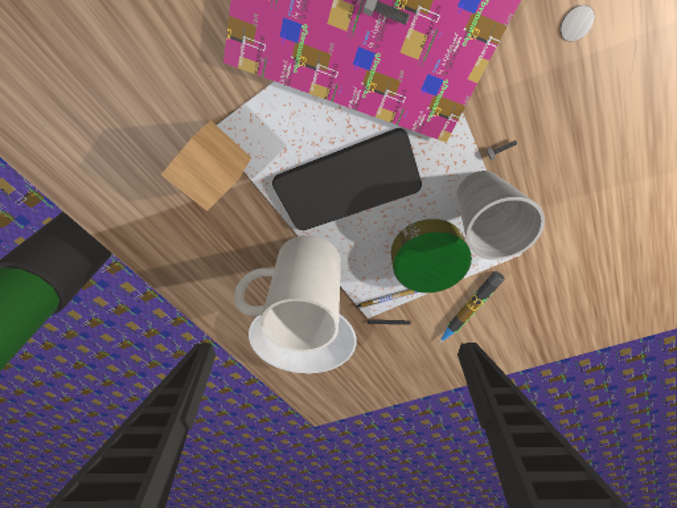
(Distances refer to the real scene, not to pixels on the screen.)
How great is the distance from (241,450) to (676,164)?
8.907 feet

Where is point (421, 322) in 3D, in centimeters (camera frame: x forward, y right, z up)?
(49.0, 11.5, -9.5)

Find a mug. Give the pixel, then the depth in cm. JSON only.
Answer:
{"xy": [299, 281], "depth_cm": 34.0}

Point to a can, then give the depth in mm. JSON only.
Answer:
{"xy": [430, 255], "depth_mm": 374}

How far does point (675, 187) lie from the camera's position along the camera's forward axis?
0.361m

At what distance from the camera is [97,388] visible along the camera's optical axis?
6.568ft

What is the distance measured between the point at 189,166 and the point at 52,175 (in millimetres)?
184

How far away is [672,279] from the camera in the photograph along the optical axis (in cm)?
43.4

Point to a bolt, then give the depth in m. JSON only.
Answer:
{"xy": [385, 11], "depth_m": 0.260}

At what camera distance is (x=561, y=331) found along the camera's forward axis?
0.494 m

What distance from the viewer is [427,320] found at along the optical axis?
19.20 inches

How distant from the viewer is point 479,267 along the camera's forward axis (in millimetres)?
427

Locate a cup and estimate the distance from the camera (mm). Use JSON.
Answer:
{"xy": [500, 221], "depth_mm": 352}

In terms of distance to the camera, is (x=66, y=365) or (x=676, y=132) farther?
(x=66, y=365)

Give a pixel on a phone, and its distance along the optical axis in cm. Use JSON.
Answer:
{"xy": [349, 180], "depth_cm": 35.4}

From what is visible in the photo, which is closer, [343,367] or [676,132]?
[676,132]

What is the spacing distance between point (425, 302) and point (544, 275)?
14.8 cm

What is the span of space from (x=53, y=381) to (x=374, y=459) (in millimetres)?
2047

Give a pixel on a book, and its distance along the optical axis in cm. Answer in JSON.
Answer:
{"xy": [373, 53], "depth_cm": 28.4}

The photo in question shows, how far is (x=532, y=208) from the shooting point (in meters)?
0.305

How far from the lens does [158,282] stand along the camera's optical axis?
17.99 inches

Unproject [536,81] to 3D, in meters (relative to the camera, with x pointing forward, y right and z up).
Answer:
(0.306, 0.172, 0.150)

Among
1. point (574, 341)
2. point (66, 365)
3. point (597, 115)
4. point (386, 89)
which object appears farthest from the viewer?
point (66, 365)
